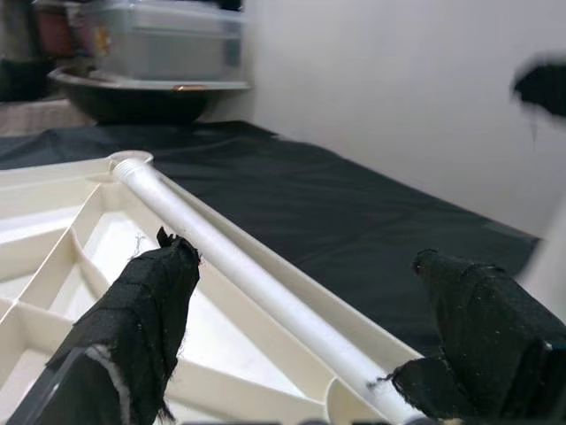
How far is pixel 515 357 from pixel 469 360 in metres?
0.01

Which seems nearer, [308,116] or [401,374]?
[401,374]

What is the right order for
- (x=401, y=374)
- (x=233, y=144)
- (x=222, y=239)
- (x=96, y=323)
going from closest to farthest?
(x=96, y=323) < (x=401, y=374) < (x=222, y=239) < (x=233, y=144)

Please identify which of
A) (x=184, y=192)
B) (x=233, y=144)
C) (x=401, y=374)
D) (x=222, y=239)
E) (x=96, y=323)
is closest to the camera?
(x=96, y=323)

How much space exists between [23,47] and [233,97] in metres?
0.51

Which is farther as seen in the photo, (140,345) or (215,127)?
(215,127)

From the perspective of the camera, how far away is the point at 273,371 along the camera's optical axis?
228 mm

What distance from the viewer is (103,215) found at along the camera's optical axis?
38.0 centimetres

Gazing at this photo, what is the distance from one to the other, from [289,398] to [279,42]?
76.5cm

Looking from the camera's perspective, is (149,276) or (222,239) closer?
(149,276)

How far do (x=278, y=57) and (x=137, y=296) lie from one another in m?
0.82

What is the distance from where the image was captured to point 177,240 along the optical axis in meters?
0.10

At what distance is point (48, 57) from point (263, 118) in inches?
22.79

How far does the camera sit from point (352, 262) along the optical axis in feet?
1.22

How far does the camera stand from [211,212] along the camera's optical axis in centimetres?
35.1

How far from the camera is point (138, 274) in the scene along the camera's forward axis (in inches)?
3.03

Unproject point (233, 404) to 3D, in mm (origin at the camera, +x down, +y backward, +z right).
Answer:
(106, -200, -30)

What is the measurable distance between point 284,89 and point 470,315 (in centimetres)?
78.9

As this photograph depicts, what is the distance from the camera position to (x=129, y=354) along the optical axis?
6.4 centimetres

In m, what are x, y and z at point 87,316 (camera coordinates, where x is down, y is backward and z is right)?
(0.019, -0.066, -0.037)

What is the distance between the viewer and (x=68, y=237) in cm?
30.6

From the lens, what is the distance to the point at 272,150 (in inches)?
28.96

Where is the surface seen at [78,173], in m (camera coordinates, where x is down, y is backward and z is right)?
(-0.048, -0.423, -0.248)
